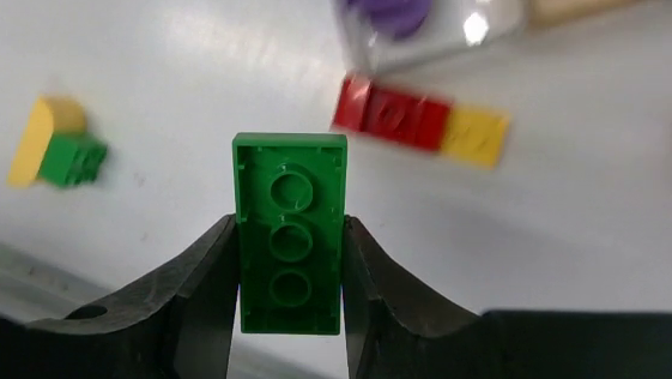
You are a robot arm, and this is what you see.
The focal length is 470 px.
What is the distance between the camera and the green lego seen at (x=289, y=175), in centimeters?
It's roughly 12.9 cm from the lens.

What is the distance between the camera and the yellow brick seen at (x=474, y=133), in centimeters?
It's roughly 27.3 cm from the lens.

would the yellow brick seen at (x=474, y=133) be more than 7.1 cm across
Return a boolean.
False

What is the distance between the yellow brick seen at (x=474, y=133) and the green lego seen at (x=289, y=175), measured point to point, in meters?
My estimate is 0.177 m.

